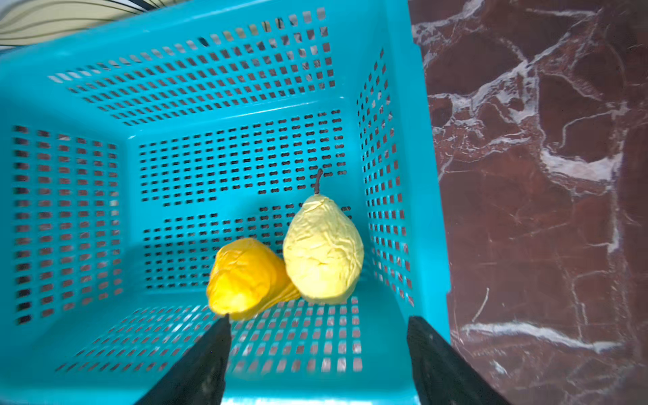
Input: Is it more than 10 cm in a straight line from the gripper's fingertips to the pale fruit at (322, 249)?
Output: no
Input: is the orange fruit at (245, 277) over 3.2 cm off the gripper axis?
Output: yes
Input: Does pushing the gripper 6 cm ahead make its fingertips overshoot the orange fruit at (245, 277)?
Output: no
